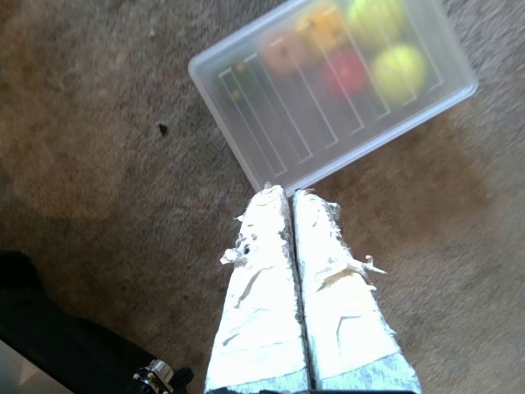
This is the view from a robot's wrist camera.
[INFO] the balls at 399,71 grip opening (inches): 2.3
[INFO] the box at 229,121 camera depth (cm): 44.6
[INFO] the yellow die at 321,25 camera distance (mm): 449
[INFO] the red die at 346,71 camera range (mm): 453
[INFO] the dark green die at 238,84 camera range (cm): 45.0
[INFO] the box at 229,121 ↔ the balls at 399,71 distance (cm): 20.1
